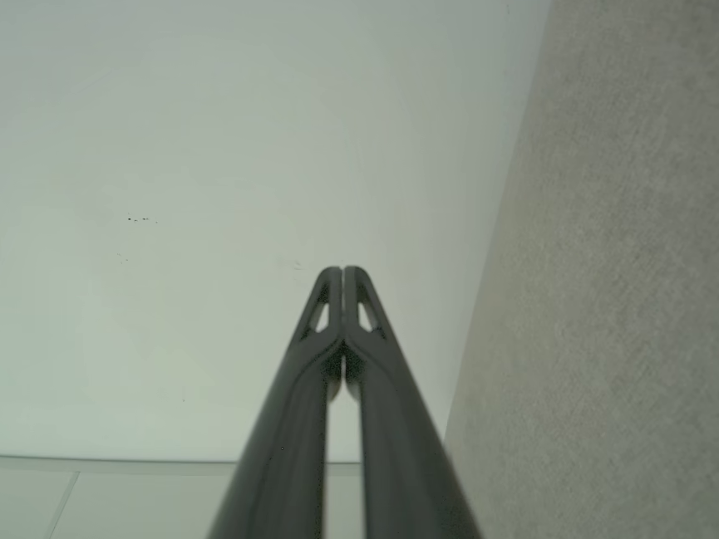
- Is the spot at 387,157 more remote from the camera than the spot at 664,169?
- Yep.
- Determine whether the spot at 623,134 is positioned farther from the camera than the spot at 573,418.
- Nope.
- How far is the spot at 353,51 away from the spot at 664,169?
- 14.2 inches.
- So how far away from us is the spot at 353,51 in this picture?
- 17.3 inches.
